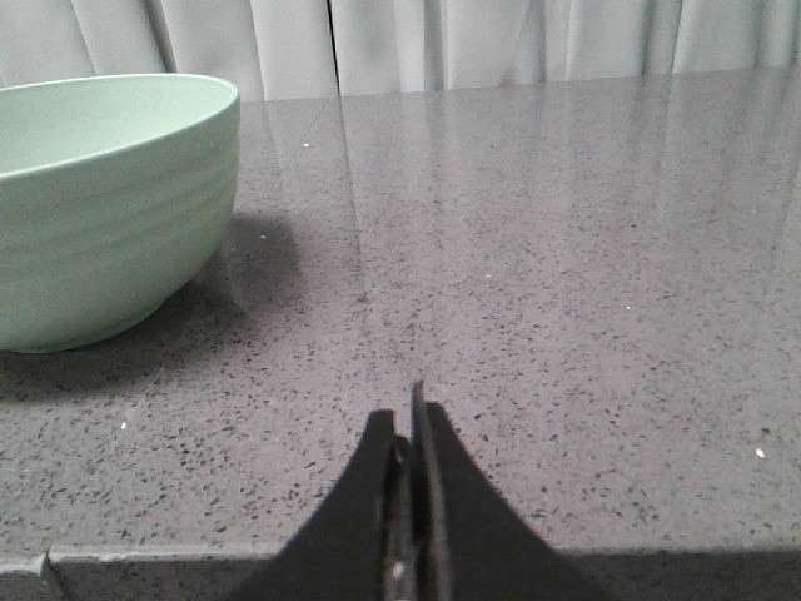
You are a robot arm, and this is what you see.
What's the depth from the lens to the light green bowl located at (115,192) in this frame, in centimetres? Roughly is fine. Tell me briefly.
22 centimetres or so.
